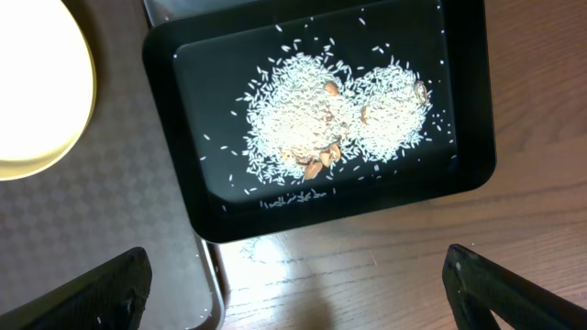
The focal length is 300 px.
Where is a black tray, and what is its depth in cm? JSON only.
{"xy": [225, 39], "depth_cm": 26.6}
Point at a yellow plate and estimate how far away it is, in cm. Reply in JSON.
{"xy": [48, 76], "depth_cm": 26.3}
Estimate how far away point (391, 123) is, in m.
0.285
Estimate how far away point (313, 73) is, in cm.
27.4
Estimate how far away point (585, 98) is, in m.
0.291
